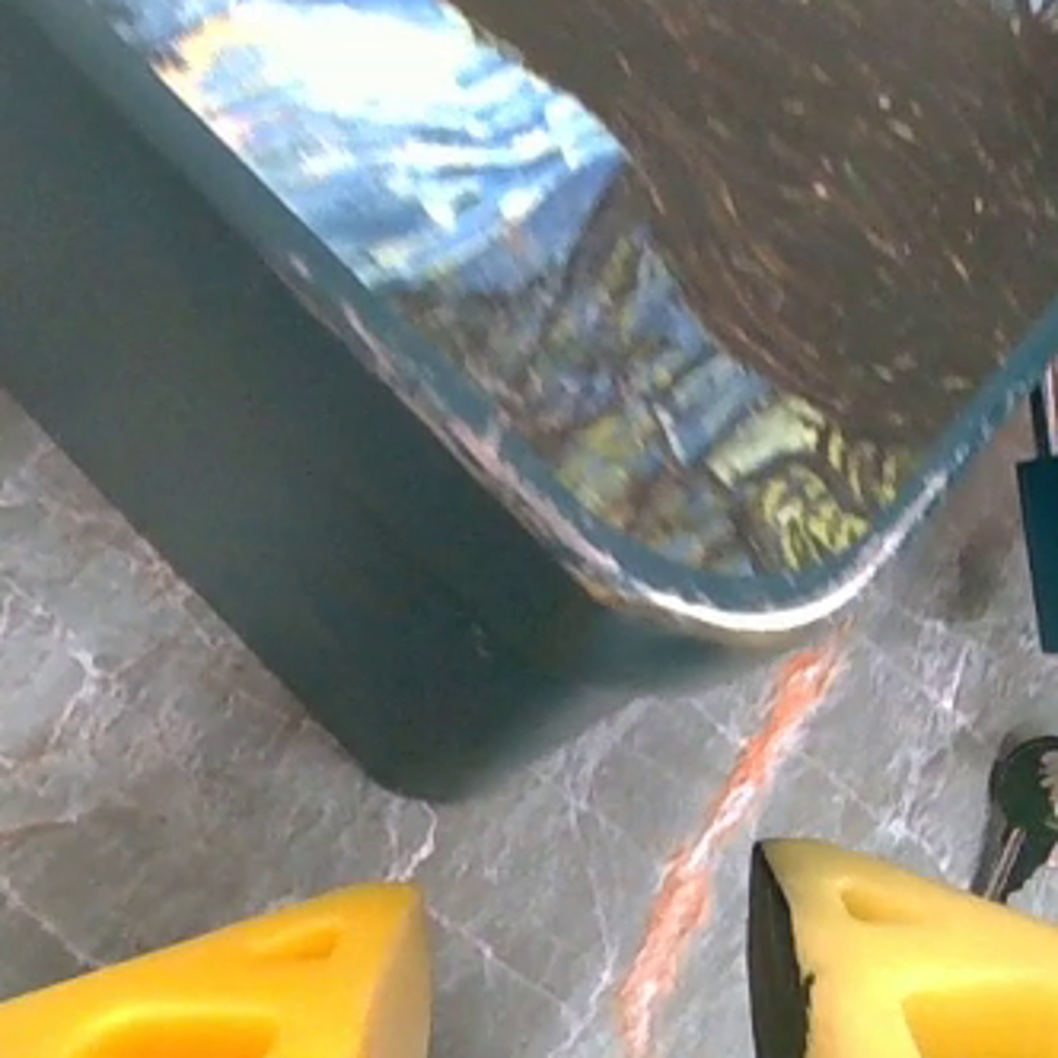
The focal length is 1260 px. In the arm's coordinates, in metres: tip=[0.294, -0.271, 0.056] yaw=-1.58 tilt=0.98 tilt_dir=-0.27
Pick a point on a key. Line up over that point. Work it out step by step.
Key: at (1037, 817)
Spot straight below the gripper: (436, 964)
Gap right in the picture ~ 0.077 m
Gap up in the picture ~ 0.020 m
Picture right, in the arm's axes = (cos(yaw), sin(yaw)) = (cos(-1.58), sin(-1.58)) = (-0.009, -1.000)
Picture up, in the arm's axes = (-sin(yaw), cos(yaw)) = (1.000, -0.009)
Move = gap right * picture right + gap up * picture up = 0.077 * (-0.009, -1.000) + 0.020 * (1.000, -0.009) = (0.019, -0.077) m
New position = tip + move = (0.294, -0.271) + (0.019, -0.077) = (0.313, -0.348) m
Length of the move = sqrt(0.019**2 + (-0.077)**2) = 0.079 m
Lined up to begin with (within 0.02 m)? 0.079 >= 0.02, so no
